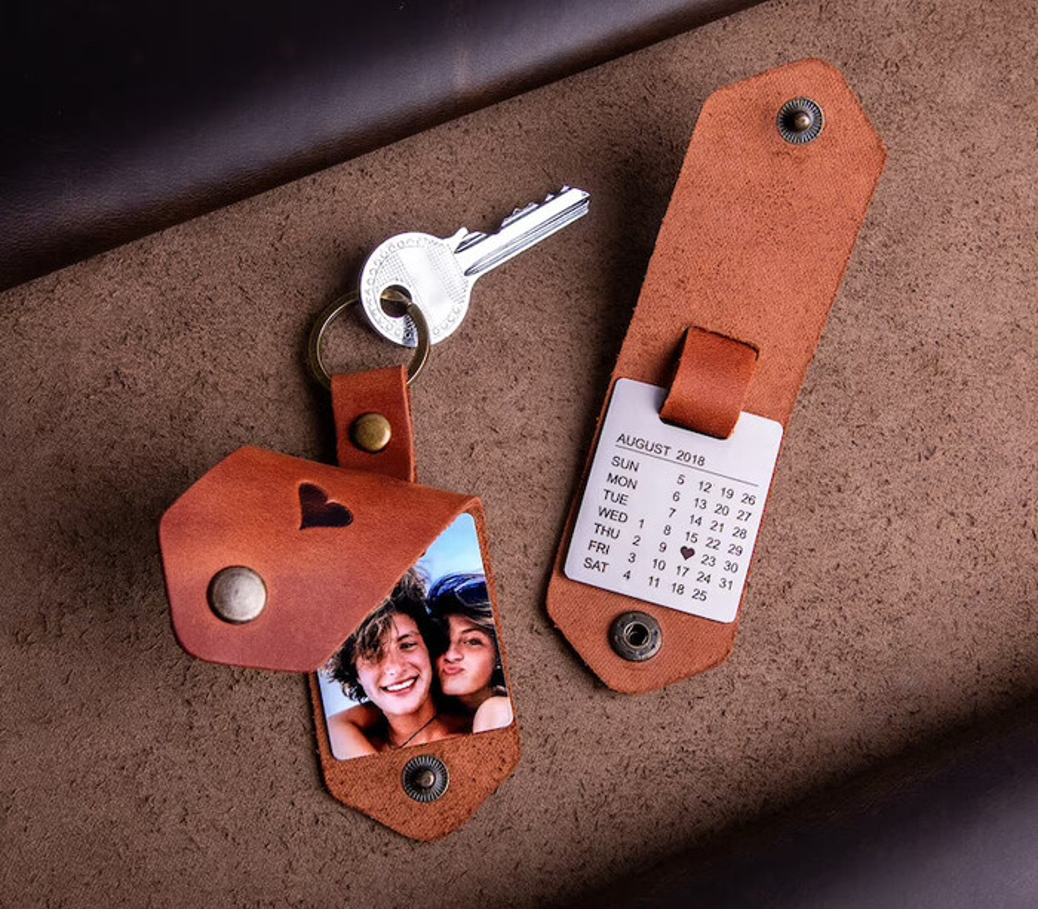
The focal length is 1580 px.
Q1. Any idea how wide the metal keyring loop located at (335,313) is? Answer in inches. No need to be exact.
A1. 1 inch

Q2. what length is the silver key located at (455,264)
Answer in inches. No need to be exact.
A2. 2 inches

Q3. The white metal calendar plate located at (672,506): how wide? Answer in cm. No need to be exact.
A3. 4 centimeters

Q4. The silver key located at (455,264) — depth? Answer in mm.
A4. 329 millimeters

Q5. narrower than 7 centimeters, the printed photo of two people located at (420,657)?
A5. yes

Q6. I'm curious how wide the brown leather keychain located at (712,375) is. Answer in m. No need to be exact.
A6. 0.04 meters

